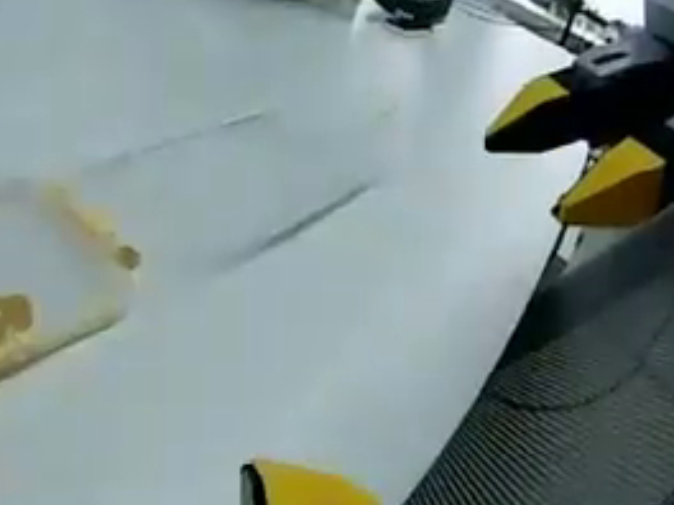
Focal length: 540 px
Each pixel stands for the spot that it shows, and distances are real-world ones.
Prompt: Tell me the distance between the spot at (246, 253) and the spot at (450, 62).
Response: 650 mm.

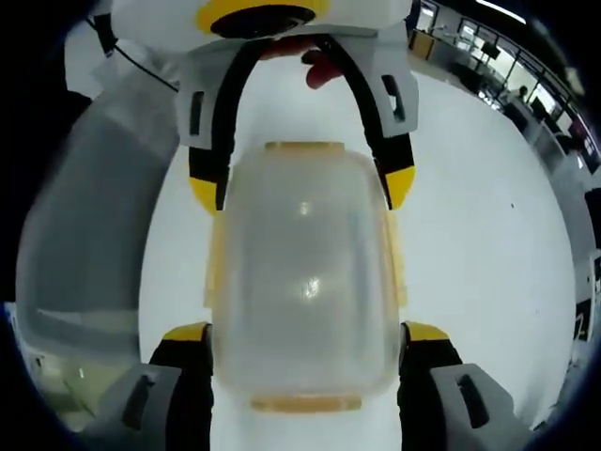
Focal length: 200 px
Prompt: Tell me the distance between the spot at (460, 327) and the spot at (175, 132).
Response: 504 mm.

